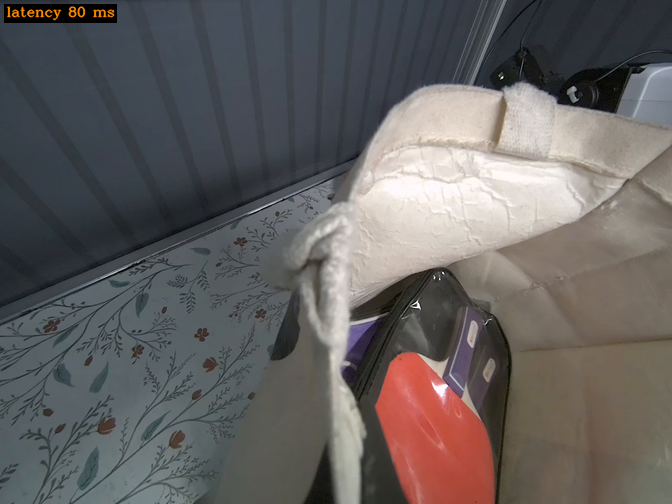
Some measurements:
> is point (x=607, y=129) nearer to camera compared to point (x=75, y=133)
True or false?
True
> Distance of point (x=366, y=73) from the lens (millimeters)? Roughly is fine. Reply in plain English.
Approximately 501 millimeters.
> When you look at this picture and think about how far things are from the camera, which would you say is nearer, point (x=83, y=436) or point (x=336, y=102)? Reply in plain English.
That would be point (x=83, y=436).
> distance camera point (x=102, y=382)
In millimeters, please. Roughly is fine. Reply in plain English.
It's 338 millimeters away.
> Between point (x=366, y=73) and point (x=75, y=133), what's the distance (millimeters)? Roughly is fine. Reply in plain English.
419 millimeters
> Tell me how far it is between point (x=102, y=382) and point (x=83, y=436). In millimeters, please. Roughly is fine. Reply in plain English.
The distance is about 50 millimeters.
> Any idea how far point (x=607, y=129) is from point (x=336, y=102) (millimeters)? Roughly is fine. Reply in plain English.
Somewhere around 441 millimeters.
